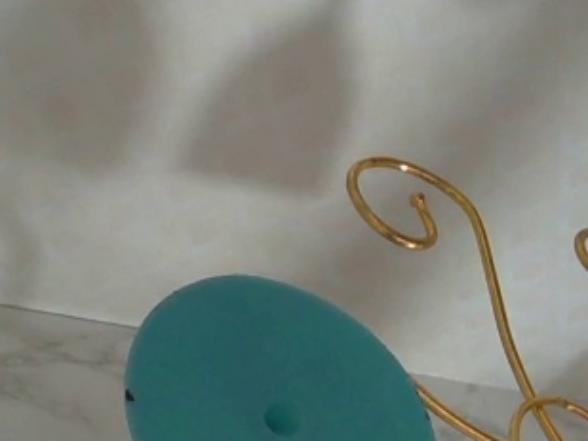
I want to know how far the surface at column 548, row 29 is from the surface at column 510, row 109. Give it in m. 0.061 metres
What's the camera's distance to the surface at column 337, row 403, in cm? 17.4 centimetres
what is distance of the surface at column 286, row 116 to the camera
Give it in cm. 49.6 centimetres
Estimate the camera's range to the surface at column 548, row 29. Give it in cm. 48.9 centimetres
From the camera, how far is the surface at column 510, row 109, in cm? 53.0 centimetres
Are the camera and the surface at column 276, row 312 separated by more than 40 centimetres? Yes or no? no
